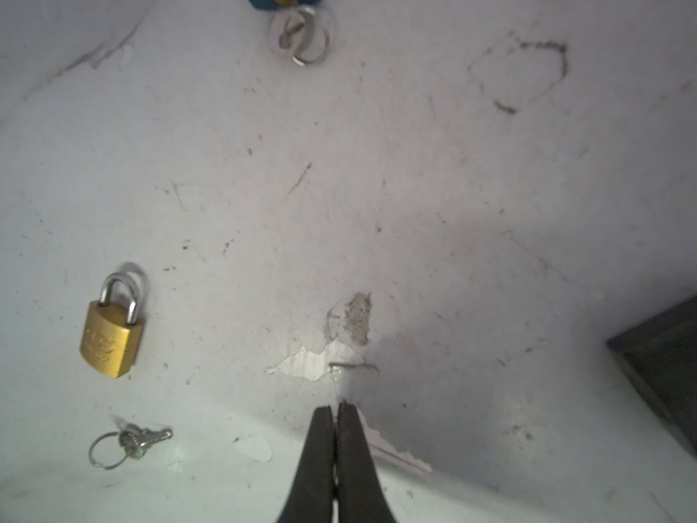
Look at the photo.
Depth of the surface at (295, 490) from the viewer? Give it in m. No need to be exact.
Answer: 0.06 metres or so.
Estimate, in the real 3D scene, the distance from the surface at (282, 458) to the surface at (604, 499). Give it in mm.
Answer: It's about 106 millimetres.
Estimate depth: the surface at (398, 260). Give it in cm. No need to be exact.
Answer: Approximately 10 centimetres.
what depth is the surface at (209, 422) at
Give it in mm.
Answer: 127 millimetres.
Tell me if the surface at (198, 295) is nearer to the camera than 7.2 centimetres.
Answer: no
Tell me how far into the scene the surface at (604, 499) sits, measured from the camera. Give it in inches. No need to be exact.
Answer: Somewhere near 4 inches.
